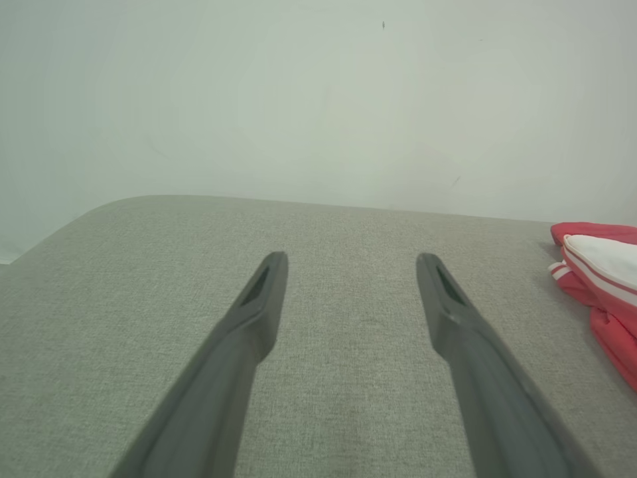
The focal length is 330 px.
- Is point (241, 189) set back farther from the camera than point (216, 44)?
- Yes
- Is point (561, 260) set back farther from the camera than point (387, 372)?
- Yes
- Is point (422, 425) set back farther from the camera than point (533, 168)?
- No
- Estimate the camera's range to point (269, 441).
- 6.9 in
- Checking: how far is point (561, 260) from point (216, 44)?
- 23.4 in
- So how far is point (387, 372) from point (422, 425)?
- 1.5 in
